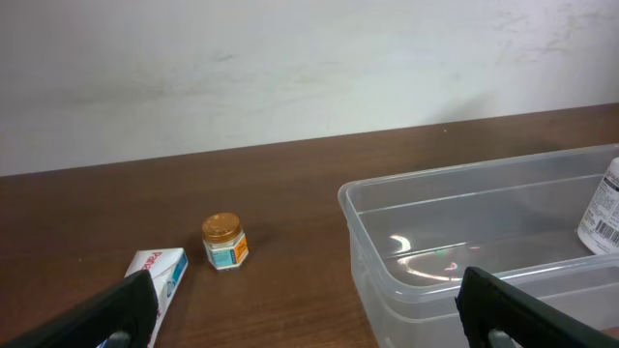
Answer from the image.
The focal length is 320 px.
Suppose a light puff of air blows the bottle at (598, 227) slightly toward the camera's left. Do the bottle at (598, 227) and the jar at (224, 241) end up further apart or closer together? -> closer together
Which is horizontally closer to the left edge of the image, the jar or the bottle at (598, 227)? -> the jar
